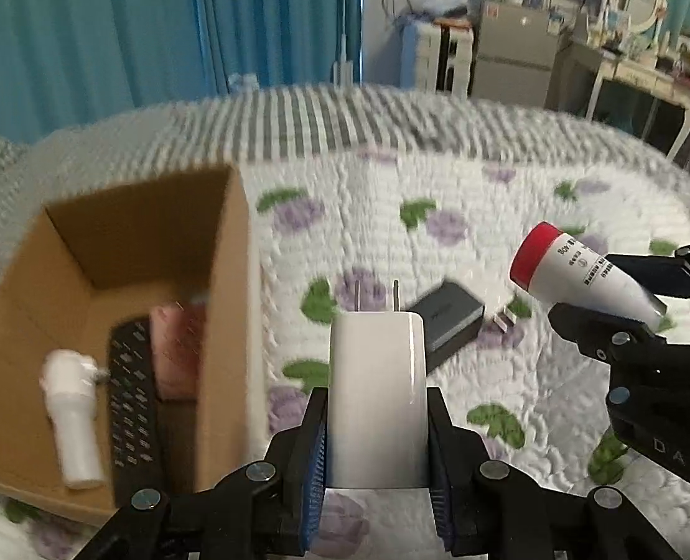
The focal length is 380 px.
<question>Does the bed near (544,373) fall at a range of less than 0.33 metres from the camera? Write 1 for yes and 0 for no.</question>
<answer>1</answer>
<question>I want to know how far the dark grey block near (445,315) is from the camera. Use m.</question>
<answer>0.269 metres</answer>
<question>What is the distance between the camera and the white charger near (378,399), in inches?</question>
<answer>3.6 inches</answer>
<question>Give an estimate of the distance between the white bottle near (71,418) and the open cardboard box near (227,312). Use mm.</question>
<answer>154 millimetres</answer>
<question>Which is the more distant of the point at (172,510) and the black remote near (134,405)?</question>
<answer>The black remote near (134,405)</answer>
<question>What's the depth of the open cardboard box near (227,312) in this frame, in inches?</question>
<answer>7.1 inches</answer>
